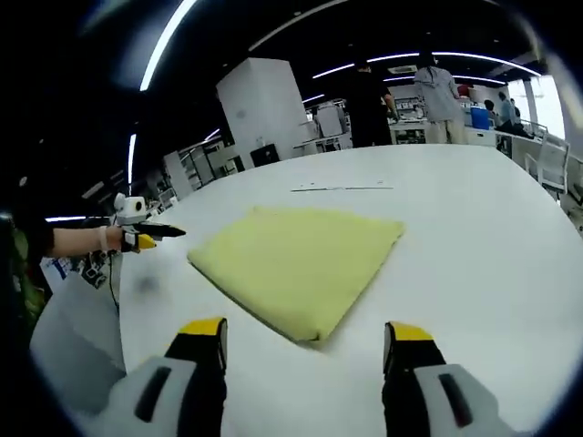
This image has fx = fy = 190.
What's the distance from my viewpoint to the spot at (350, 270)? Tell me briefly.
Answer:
The depth is 20.0 cm.
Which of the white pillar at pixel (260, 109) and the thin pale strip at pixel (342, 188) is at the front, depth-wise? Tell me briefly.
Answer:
The thin pale strip is closest.
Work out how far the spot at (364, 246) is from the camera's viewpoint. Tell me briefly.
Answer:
Depth: 23.0 cm.
